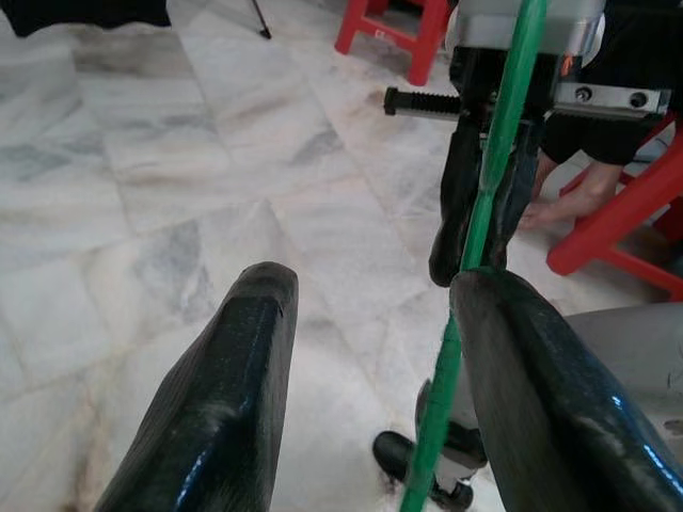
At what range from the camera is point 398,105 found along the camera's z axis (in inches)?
8.71

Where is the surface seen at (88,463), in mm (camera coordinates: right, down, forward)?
(-426, 341, 716)

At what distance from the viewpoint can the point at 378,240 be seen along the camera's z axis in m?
1.06

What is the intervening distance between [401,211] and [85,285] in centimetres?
73.7

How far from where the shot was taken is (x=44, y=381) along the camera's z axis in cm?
77.2

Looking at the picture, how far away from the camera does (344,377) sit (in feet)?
2.83

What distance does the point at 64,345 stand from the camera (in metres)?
0.81

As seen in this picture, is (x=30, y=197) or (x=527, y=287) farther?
(x=30, y=197)

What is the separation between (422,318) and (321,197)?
39.1 cm

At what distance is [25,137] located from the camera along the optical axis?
1.04 meters

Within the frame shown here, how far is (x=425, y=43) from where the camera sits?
1344 millimetres

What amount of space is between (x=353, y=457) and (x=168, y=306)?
467mm

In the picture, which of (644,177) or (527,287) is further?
(644,177)

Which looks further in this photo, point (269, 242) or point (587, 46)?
point (269, 242)

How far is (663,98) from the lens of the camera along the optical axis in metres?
0.17

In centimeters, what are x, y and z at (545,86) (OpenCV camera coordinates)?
(8.0, -6.8, 17.2)

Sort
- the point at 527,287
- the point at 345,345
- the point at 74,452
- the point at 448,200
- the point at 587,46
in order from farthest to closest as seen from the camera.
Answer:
the point at 345,345, the point at 74,452, the point at 448,200, the point at 587,46, the point at 527,287

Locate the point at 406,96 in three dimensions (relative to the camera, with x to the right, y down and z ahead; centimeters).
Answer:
(3.1, -8.2, 22.0)

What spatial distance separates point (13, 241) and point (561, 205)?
131.6 cm

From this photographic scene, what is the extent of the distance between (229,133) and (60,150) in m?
0.41

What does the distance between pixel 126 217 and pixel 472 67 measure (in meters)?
0.96

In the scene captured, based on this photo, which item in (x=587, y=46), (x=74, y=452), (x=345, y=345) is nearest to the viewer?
(x=587, y=46)

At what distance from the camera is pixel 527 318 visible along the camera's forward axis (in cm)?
7.0
